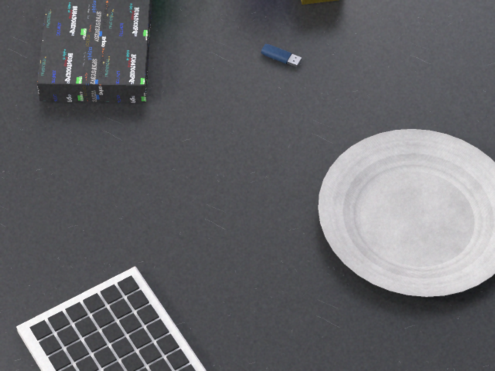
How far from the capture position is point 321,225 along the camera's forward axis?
1.415 m

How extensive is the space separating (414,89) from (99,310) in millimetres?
435

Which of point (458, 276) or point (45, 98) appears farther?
point (45, 98)

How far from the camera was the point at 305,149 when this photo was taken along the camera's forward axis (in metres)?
1.493

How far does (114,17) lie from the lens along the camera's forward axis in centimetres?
155.4

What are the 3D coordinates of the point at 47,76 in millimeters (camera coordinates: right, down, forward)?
(-212, -116, 1504)

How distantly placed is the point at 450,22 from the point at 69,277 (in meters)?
0.530

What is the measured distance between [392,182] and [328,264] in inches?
4.77

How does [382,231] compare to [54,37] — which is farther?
[54,37]

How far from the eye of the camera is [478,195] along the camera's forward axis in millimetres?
1453

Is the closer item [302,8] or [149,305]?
[149,305]

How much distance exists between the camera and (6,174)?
1.468m

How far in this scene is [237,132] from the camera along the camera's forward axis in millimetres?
1505

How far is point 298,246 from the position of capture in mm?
1424

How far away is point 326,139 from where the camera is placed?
1502mm

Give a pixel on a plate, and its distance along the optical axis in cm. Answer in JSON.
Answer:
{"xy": [412, 212], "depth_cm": 144.5}

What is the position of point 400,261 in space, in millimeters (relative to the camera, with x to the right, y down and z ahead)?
(152, 76, 1410)

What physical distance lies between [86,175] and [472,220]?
40.1cm
